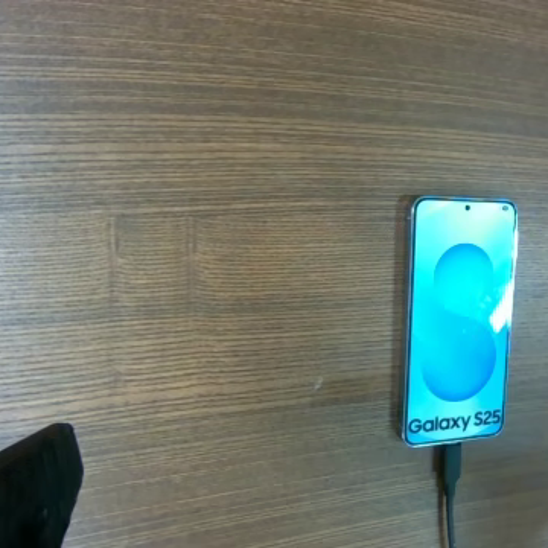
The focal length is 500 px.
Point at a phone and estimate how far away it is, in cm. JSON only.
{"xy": [463, 227], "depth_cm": 28.7}
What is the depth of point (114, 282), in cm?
23.9
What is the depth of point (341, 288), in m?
0.276
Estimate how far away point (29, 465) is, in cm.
7.9
